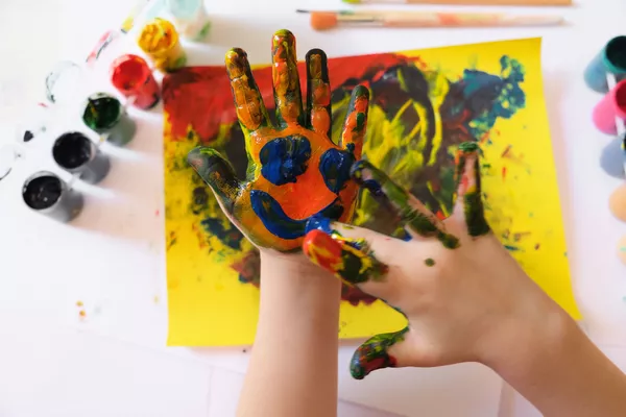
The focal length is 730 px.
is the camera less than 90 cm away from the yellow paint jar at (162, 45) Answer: yes
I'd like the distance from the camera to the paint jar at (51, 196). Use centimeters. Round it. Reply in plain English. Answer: The paint jar at (51, 196) has a depth from the camera of 48 cm.
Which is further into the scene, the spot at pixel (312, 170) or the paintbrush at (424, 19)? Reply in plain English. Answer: In terms of distance to the camera, between the spot at pixel (312, 170) and the paintbrush at (424, 19) the larger belongs to the paintbrush at (424, 19).
